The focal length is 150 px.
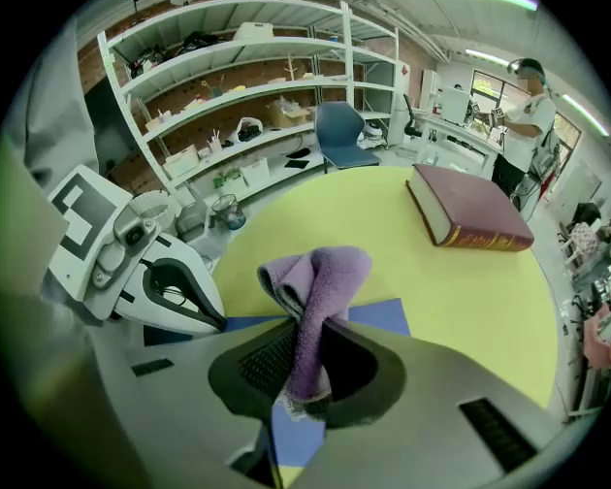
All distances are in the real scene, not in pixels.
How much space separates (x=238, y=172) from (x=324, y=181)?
4.681 feet

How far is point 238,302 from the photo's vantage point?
0.161m

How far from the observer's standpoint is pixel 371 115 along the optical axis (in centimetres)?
165.7

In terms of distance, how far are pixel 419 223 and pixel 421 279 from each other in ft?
0.314

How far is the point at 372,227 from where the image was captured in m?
0.196

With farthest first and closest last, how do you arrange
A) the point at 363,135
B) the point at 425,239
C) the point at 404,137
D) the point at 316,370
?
the point at 404,137 > the point at 363,135 > the point at 425,239 > the point at 316,370

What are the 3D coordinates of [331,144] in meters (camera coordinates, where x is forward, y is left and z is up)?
(1.123, -0.222, 0.889)

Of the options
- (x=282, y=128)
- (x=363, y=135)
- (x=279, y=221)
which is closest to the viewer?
(x=279, y=221)

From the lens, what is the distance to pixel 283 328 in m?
0.088

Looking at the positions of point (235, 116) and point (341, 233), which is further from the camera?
point (235, 116)

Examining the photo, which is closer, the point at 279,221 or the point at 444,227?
the point at 444,227

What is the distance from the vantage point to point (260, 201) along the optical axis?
59.25 inches

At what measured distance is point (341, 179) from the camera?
0.278 metres

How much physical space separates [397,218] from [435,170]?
0.131 metres

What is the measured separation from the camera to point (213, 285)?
141 mm

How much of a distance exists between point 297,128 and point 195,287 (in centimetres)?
158.7

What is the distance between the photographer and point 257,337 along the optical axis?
7.2 cm

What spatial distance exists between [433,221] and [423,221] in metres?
0.023

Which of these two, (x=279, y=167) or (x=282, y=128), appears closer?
(x=282, y=128)

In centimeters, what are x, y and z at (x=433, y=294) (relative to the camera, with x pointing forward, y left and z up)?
(12.6, -14.3, -5.7)

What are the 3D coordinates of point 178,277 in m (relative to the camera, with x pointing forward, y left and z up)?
(0.126, 0.136, -0.036)

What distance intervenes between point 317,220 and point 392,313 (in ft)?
0.520

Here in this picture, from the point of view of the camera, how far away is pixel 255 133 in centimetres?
112.2
